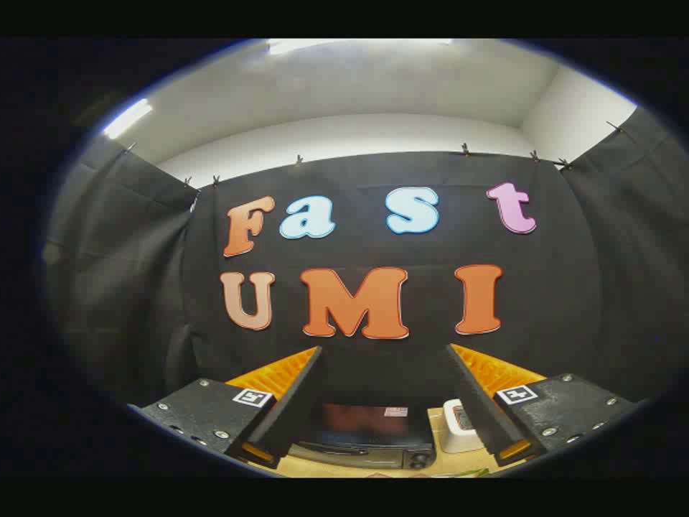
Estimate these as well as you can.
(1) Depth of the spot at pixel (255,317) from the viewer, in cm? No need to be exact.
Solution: Approximately 93 centimeters.
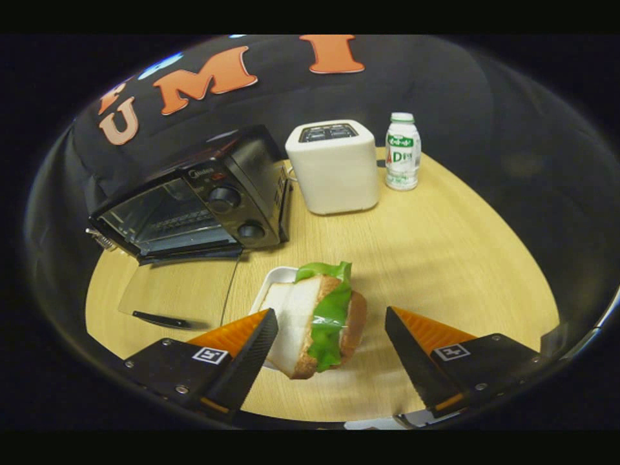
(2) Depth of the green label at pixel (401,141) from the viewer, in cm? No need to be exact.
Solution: Approximately 28 centimeters.
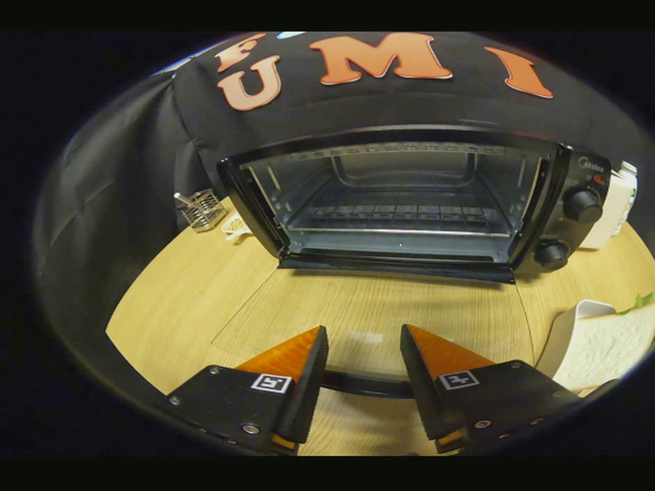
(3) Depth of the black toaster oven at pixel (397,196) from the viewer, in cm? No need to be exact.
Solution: Approximately 34 centimeters.
